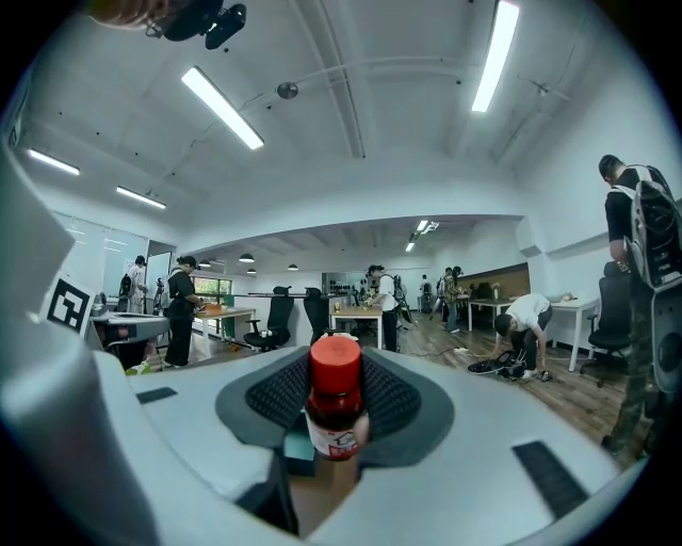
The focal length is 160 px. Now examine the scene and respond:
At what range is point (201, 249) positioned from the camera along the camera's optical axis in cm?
340.5

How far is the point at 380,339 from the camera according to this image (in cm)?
224.5

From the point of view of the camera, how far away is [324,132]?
7.108 ft

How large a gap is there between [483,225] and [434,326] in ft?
10.186

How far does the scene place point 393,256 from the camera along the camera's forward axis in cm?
537.1

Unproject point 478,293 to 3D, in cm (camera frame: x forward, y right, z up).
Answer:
(369.9, 393.8, -66.0)

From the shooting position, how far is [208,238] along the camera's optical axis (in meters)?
3.372

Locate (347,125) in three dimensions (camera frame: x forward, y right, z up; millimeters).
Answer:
(1923, 129, 2158)

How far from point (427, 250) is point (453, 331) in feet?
9.246

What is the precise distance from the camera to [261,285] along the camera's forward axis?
568.5 cm

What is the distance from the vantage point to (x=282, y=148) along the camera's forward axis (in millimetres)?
2460

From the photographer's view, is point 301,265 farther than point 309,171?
Yes

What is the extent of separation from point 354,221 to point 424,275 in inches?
158.45

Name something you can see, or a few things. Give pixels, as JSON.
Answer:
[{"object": "bottle", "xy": [338, 400]}]

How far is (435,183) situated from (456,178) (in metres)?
0.408

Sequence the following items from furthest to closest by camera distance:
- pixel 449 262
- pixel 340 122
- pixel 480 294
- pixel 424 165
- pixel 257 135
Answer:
pixel 449 262, pixel 480 294, pixel 424 165, pixel 340 122, pixel 257 135

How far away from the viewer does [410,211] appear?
2.223 meters

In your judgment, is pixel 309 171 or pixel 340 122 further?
pixel 309 171
